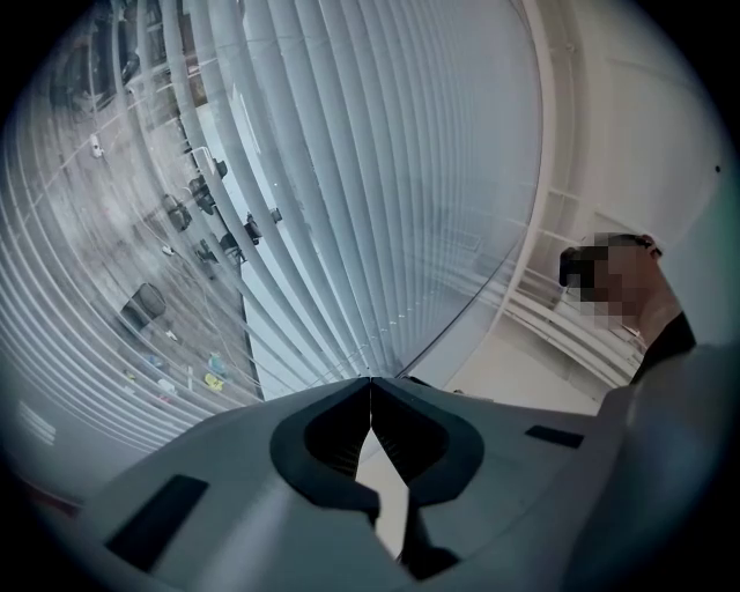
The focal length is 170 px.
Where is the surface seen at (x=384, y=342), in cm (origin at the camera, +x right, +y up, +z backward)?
(2.5, -8.2, -29.4)

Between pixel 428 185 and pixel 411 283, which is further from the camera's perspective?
pixel 411 283

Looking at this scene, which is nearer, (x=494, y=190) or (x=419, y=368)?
(x=494, y=190)

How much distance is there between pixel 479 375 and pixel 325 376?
1767 mm

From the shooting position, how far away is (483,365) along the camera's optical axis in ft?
4.93

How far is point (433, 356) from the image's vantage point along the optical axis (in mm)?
490

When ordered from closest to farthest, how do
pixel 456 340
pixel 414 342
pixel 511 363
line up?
1. pixel 414 342
2. pixel 456 340
3. pixel 511 363

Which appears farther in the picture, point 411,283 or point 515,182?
point 515,182

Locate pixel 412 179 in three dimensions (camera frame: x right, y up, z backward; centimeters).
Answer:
(4.8, 13.2, -17.5)

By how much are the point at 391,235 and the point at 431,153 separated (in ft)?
0.39

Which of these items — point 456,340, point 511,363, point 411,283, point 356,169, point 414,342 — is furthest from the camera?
point 511,363

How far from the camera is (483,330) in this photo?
1133 mm

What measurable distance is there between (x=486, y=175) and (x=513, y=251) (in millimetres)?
665

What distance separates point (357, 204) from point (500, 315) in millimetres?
1847

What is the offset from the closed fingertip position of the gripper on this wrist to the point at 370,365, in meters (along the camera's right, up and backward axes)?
(-0.007, -0.074, -0.193)

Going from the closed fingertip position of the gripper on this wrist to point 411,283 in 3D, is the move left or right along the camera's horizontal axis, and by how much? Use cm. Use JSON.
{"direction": "right", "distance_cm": 5.5}

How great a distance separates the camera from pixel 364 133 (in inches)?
4.71

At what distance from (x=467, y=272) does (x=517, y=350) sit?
193.9 cm

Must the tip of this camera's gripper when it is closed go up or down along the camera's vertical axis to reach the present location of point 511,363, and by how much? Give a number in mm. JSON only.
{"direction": "down", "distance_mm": 669}

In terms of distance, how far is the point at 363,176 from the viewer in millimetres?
142

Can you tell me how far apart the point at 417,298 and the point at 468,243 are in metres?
0.17

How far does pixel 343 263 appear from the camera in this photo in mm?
180

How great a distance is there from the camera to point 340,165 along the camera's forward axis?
12.6cm

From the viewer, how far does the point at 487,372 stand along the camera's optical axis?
1455 mm

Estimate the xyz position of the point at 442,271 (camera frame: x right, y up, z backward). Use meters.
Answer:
(0.133, 0.045, -0.306)

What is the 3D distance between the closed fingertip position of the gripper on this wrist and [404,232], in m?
0.17

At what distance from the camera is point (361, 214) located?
0.527ft
